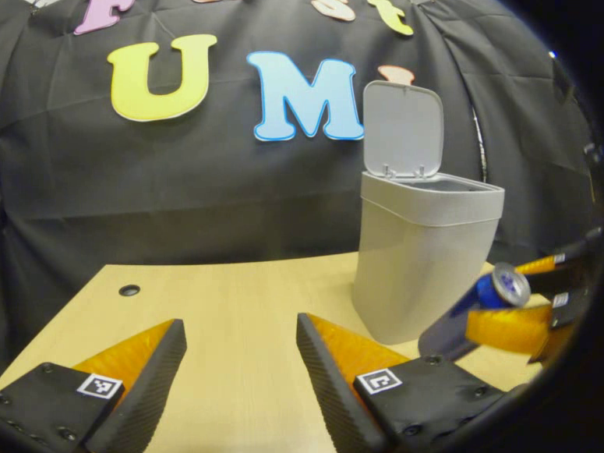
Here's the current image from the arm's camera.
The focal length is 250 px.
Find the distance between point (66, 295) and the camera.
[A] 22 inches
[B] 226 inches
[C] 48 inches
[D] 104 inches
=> A
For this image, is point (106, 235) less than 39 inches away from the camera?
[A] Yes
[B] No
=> A
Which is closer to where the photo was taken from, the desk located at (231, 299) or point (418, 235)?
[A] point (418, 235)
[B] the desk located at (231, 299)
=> A
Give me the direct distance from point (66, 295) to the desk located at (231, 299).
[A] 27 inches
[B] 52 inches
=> A
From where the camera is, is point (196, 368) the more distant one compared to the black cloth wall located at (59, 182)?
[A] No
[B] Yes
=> A
